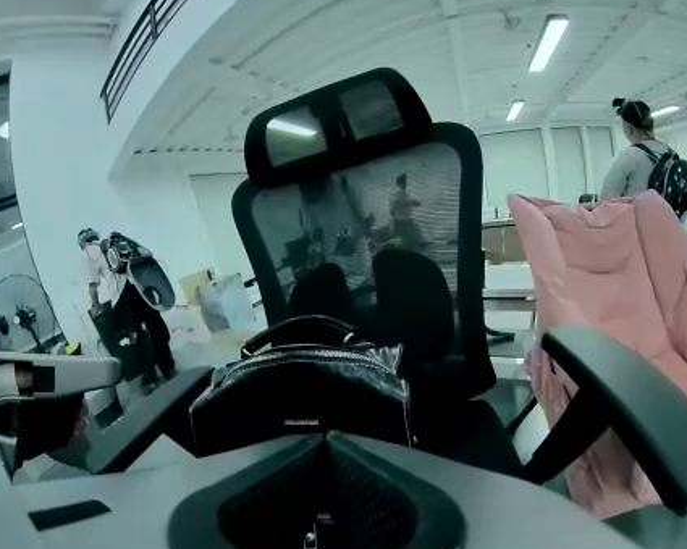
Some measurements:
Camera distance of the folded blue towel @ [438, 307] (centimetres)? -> I can't see the folded blue towel here.
distance the spot at pixel [212, 163] and the chair @ [374, 205]
Use centimetres. -> 386.4 centimetres
Checking: how far is the spot at pixel [406, 89] from my camera right now (centimetres)? -> 38.9 centimetres
How far is it from the spot at pixel [136, 220] over to the bag @ [303, 391] (centimetres)? -> 346.2 centimetres
